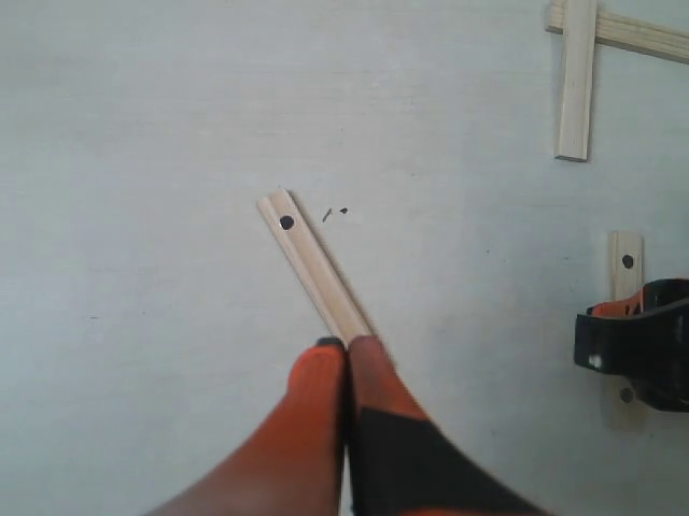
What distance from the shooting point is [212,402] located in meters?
0.26

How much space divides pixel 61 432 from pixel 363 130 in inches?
8.47

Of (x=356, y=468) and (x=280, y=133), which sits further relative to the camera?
(x=280, y=133)

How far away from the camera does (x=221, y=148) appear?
28.8 cm

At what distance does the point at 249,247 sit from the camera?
28.0cm

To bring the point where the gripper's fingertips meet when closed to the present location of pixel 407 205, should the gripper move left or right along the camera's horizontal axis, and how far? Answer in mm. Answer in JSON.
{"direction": "right", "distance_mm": 35}

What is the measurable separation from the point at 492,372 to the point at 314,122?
0.17 metres

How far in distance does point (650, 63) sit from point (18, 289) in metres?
0.39

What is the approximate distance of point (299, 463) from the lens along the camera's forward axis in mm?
69

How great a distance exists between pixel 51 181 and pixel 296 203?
4.87 inches

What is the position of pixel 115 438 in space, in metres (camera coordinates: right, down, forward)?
(-0.106, 0.096, 0.251)

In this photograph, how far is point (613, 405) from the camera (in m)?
0.30

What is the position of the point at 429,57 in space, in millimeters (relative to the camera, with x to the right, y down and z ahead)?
(52, -107, 321)

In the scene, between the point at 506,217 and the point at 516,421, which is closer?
the point at 516,421

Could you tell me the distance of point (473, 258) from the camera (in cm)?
30.0

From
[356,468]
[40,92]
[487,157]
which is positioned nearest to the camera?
[356,468]

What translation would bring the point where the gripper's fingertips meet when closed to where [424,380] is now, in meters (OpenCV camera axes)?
(0.042, 0.046, 0.162)

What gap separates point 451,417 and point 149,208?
192 millimetres

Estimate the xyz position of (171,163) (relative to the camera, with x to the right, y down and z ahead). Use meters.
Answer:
(-0.091, -0.037, 0.282)

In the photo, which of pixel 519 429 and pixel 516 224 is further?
pixel 516 224

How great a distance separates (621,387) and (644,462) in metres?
0.04

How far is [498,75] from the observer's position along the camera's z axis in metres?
0.33

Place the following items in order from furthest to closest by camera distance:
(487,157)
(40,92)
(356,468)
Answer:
(487,157) → (40,92) → (356,468)

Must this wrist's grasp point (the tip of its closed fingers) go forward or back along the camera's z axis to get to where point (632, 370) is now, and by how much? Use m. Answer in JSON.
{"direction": "forward", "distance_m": 0.111}

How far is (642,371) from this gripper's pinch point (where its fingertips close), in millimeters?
168

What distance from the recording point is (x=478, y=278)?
0.30 meters

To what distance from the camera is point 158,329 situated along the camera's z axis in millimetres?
264
